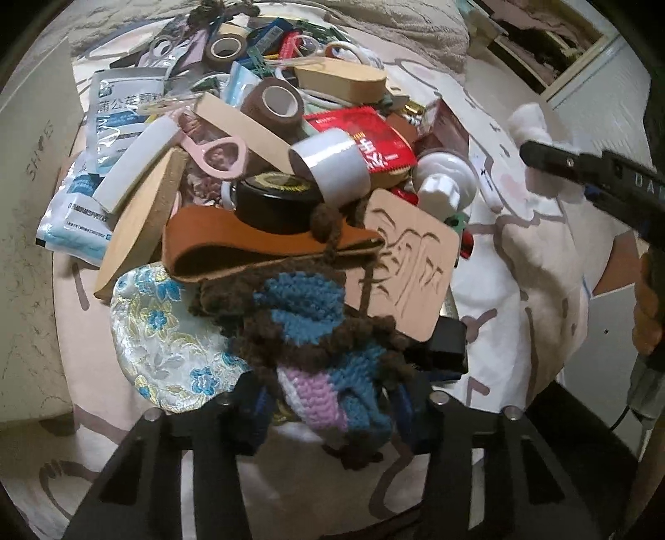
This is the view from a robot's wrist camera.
Query: Need depth of the point at (272, 362) from the camera. [m] Roughly is fine. Number only.
Result: 0.10
Query: Find the depth of the point at (399, 399). [m] Roughly is fine. Number only.
Result: 0.09
Query: Say the depth of the crocheted pouch seen at (316, 366). [m] Roughly is fine. Number only.
Result: 0.09
Query: depth of the point at (460, 382)
[m] Roughly is fine. Number only.
Result: 0.15
Query: Range to the point at (333, 149), in m? Roughly is fine. Number only.
Result: 0.11
Query: The point at (131, 263) is how far from the camera, in m? Roughly is fine. Number only.
Result: 0.10
Query: Is the gap between the camera and the point at (216, 362) smaller than 0.2 m?
Result: Yes
